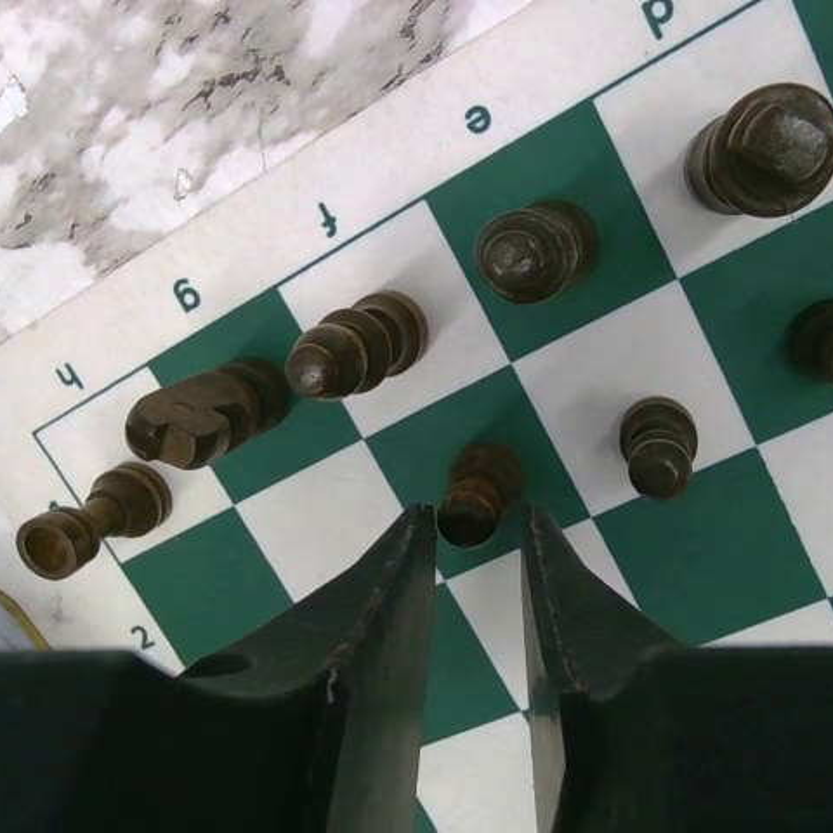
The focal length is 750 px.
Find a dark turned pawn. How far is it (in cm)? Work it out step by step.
Position in the image: (125, 507)
Edge pixels: (23, 558), (164, 482)
Span in pixels = sqrt((164 - 23)**2 + (558 - 482)**2) = 160 px
Physical span ~ 3.2 cm
Depth = focal length * physical span / span in pixels = 750 * 3.2 / 160 = 15.0 cm
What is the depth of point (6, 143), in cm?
16.0
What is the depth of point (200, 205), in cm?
15.7
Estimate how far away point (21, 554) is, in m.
0.150
